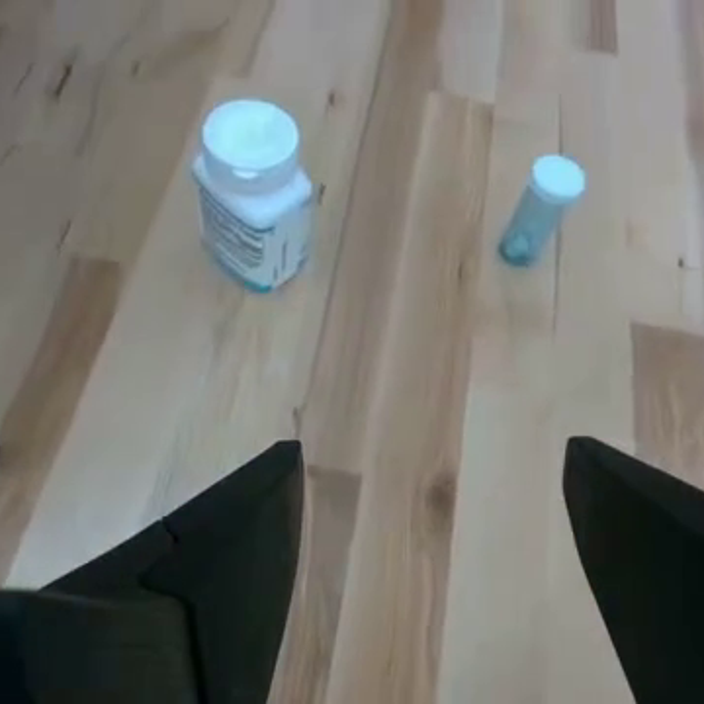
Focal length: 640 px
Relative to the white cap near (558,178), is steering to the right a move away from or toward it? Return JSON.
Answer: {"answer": "toward"}
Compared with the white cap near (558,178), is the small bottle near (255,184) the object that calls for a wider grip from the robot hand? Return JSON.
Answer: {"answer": "yes"}
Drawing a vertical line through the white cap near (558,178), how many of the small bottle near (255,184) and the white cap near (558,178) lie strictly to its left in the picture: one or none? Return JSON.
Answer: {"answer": "one"}
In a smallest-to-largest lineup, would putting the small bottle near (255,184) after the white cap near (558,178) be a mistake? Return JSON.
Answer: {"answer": "no"}
